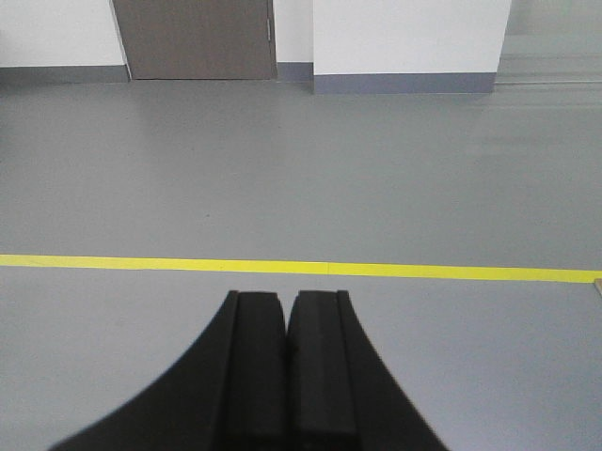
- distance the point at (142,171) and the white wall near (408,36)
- Estimated: 1.45 m.
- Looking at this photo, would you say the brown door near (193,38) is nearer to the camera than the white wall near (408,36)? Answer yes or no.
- No.
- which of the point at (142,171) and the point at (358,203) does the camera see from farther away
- Farther: the point at (142,171)
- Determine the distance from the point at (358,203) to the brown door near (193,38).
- About 1.63 m apart.
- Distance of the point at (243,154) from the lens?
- Close to 2.03 m.
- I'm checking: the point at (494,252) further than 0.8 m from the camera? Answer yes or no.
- Yes.
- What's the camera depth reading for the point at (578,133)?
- About 2.01 m from the camera.
